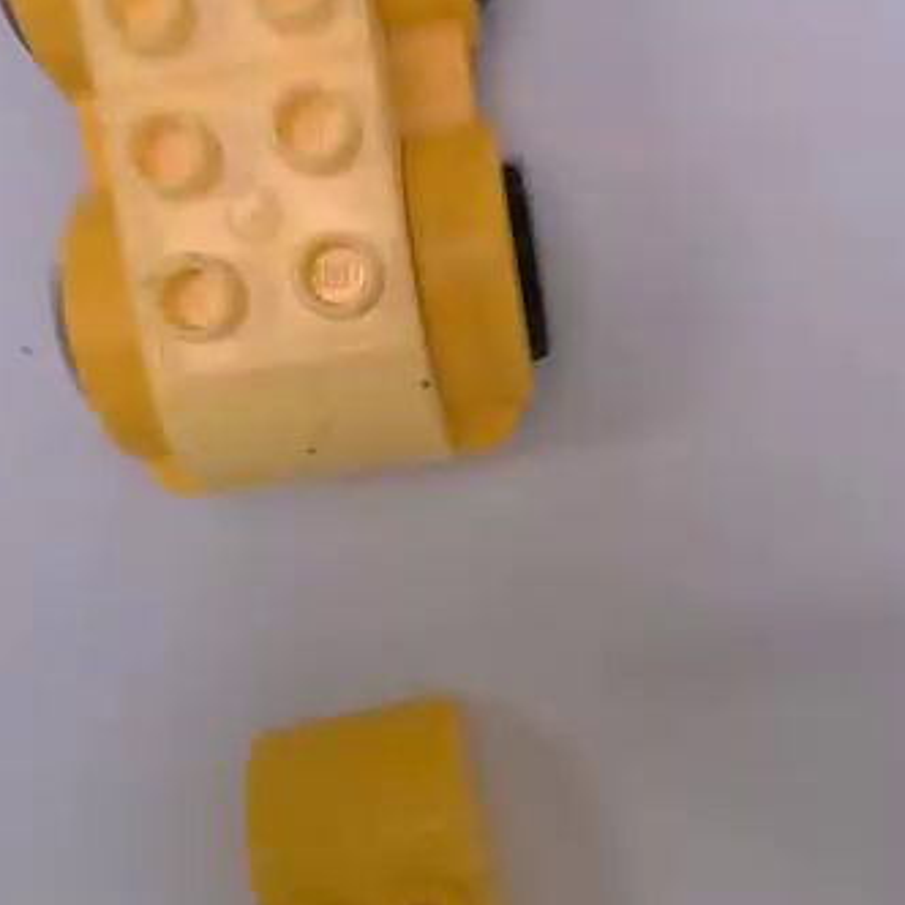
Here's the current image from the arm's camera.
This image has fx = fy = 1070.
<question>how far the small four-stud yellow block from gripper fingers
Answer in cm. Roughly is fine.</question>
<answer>6 cm</answer>
